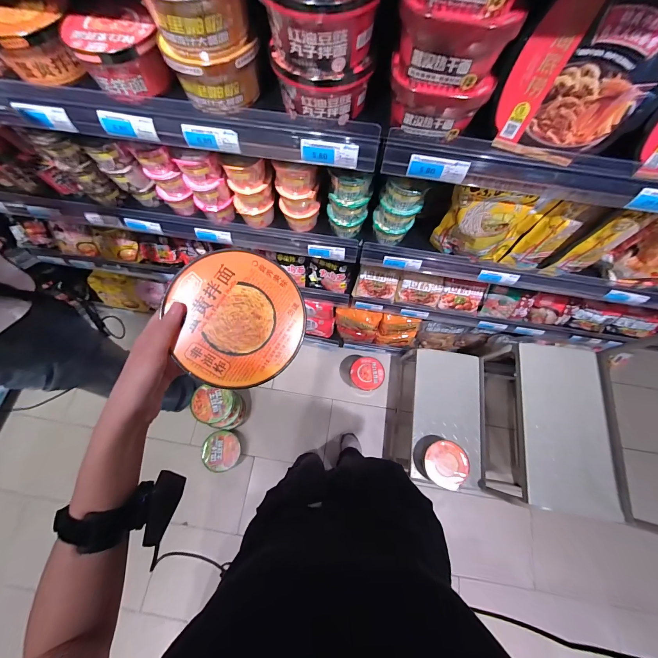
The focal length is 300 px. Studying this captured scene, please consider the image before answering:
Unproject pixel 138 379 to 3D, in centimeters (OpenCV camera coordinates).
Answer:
(-18.3, 4.9, 28.6)

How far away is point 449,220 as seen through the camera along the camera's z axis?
67.8 cm

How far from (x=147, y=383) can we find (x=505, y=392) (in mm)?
1584

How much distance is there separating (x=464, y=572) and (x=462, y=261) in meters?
1.31

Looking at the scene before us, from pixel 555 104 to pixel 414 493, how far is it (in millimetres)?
638

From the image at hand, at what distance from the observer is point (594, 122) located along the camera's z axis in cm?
42.7

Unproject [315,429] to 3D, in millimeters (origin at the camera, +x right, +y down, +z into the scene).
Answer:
(-64, 476, 1414)

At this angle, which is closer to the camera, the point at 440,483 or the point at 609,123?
the point at 609,123

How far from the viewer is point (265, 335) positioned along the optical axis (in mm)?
326

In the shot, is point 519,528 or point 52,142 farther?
point 519,528

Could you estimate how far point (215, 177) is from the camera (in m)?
0.66

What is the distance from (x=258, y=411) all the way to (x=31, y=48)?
4.225ft

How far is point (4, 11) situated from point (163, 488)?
0.75 meters

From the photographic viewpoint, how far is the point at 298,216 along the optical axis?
0.73 metres

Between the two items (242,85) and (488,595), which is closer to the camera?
(242,85)

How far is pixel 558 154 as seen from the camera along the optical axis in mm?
463

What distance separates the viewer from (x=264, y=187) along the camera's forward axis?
0.68m

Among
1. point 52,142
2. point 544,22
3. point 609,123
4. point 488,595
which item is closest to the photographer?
point 544,22

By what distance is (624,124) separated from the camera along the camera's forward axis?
42.5cm

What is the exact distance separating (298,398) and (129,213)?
1.01 m

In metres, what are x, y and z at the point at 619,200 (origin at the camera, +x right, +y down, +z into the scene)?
(0.499, -0.221, 0.510)

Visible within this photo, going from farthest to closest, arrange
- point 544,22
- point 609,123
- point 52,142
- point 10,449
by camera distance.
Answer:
point 10,449, point 52,142, point 609,123, point 544,22

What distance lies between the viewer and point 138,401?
285 mm
